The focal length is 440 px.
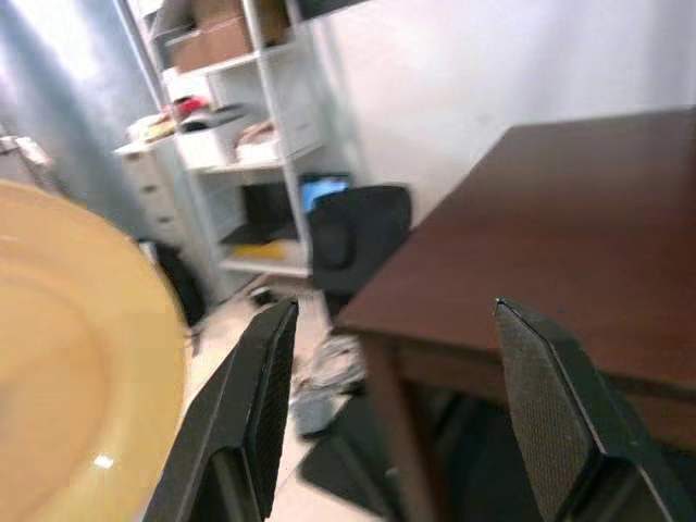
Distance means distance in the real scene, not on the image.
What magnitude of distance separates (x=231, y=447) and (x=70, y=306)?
0.172 metres

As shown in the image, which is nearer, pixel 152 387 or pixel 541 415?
pixel 541 415

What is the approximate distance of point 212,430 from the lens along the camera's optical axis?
0.070 m

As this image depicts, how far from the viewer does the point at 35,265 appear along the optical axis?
19.3 centimetres

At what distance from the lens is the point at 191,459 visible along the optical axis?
0.218 ft

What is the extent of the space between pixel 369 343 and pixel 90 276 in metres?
0.284

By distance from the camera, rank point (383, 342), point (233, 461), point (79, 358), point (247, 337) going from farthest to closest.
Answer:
point (383, 342), point (79, 358), point (247, 337), point (233, 461)

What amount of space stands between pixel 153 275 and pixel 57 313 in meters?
0.043

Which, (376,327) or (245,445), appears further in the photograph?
(376,327)

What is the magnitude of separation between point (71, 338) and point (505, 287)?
0.360 meters

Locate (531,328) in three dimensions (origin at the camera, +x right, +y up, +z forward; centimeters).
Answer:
(3.7, -1.5, 8.9)

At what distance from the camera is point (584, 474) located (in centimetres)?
6.8

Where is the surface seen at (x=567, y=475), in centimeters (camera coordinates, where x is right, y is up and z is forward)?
(3.6, -3.6, 7.2)

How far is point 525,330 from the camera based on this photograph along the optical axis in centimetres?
9.1

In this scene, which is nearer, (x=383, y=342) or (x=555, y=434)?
(x=555, y=434)

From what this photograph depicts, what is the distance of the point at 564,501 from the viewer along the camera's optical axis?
7.5 cm

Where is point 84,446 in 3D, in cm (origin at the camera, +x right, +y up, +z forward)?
(-11.6, -8.5, 19.4)

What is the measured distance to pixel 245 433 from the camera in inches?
2.68

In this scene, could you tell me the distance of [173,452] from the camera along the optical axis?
0.069 metres

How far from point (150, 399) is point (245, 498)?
16.0 centimetres

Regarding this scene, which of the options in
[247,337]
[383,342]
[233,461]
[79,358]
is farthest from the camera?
[383,342]

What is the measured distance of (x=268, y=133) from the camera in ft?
4.555

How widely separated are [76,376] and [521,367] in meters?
0.192
